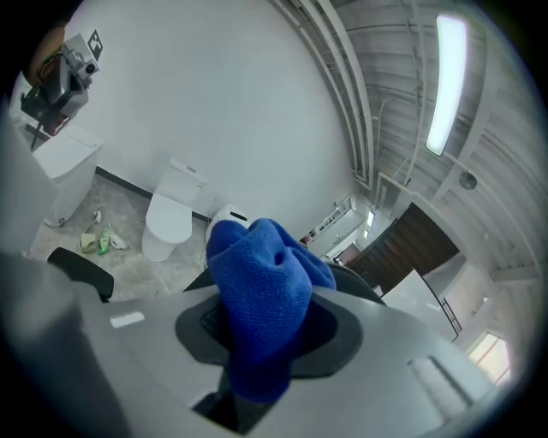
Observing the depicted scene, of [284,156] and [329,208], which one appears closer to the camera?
[284,156]

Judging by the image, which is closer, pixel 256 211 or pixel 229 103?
pixel 229 103

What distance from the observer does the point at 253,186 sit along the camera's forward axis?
182.1cm

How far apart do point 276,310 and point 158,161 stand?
168.5 centimetres

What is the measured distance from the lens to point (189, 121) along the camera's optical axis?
96.8 centimetres

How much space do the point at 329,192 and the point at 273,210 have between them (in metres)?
1.345

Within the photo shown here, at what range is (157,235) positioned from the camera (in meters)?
0.684

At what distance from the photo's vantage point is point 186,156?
3.861 ft

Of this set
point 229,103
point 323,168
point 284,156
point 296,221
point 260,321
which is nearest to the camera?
point 260,321

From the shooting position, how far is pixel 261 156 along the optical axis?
1.566m

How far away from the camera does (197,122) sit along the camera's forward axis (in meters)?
1.014

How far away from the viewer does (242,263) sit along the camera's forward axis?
71 mm

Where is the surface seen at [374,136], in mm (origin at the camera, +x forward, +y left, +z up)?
(1561, -1624, 1270)

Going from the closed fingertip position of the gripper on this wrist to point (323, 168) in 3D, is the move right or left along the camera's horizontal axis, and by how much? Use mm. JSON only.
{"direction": "right", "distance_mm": 905}

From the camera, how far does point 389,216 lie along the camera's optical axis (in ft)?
8.871

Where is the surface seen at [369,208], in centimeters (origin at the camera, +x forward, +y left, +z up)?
(335.9, -289.1, 23.6)

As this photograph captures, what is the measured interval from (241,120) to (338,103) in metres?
1.428

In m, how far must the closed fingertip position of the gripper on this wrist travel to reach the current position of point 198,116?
1.520

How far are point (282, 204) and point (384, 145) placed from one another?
6.796ft

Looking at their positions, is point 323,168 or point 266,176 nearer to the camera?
point 266,176

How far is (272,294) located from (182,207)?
1.257 metres

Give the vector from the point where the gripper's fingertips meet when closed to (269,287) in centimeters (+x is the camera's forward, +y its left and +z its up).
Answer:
(-3.7, -0.5, 1.1)

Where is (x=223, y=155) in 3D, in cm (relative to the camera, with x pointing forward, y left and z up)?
(136.1, 55.3, 69.8)

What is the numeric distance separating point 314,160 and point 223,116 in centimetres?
145.8

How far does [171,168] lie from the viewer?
0.847m

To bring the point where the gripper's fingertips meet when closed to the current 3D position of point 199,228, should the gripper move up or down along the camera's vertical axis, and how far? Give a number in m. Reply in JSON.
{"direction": "down", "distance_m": 0.120}

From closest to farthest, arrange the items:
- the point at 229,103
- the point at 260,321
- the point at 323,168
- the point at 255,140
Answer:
1. the point at 260,321
2. the point at 229,103
3. the point at 255,140
4. the point at 323,168
